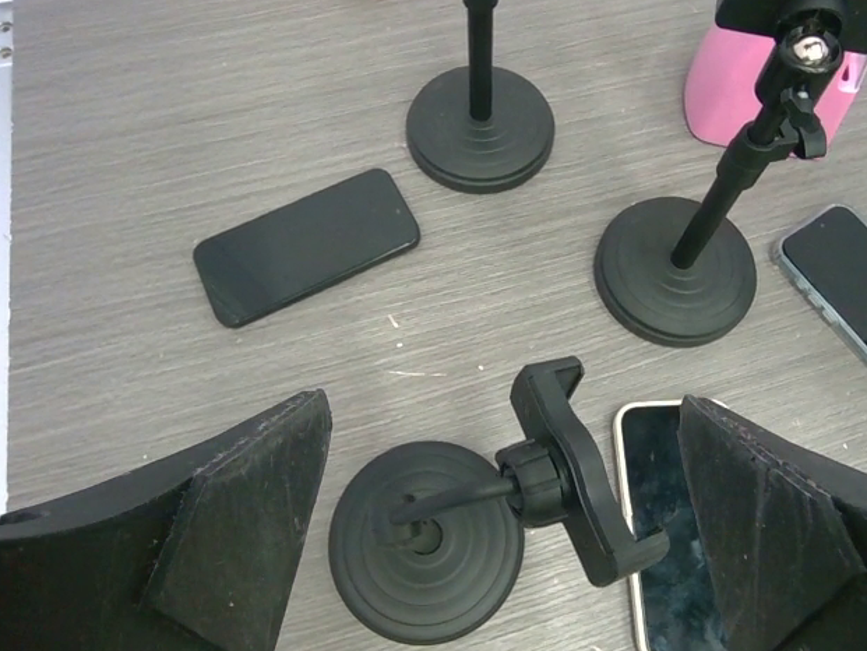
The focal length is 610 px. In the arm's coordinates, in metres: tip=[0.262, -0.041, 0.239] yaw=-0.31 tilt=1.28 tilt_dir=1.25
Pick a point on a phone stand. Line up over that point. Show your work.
Phone stand: at (436, 510)
Spot straight below the gripper: (496, 456)
Gap right in the picture ~ -0.020 m
Gap up in the picture ~ -0.018 m
Picture right, in the arm's axes = (cos(yaw), sin(yaw)) = (cos(-0.31), sin(-0.31)) = (0.952, -0.305)
Picture up, in the arm's axes = (-sin(yaw), cos(yaw)) = (0.305, 0.952)
Move = gap right * picture right + gap up * picture up = -0.020 * (0.952, -0.305) + (-0.018) * (0.305, 0.952) = (-0.025, -0.011) m
Goal = tip + move = (0.262, -0.041) + (-0.025, -0.011) = (0.237, -0.052) m
Length of the move = sqrt((-0.025)**2 + (-0.011)**2) = 0.027 m
Lined up before moving (within 0.02 m)? 0.027 >= 0.02, so no
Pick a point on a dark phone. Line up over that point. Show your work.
Dark phone: at (679, 608)
Spot straight below the gripper: (496, 456)
Gap right in the picture ~ 0.106 m
Gap up in the picture ~ -0.052 m
Picture right, in the arm's axes = (cos(yaw), sin(yaw)) = (cos(-0.31), sin(-0.31)) = (0.952, -0.305)
Picture up, in the arm's axes = (-sin(yaw), cos(yaw)) = (0.305, 0.952)
Move = gap right * picture right + gap up * picture up = 0.106 * (0.952, -0.305) + (-0.052) * (0.305, 0.952) = (0.085, -0.082) m
Goal = tip + move = (0.262, -0.041) + (0.085, -0.082) = (0.347, -0.123) m
Length of the move = sqrt(0.085**2 + (-0.082)**2) = 0.118 m
Lined up before moving (within 0.02 m)? 0.118 >= 0.02, so no
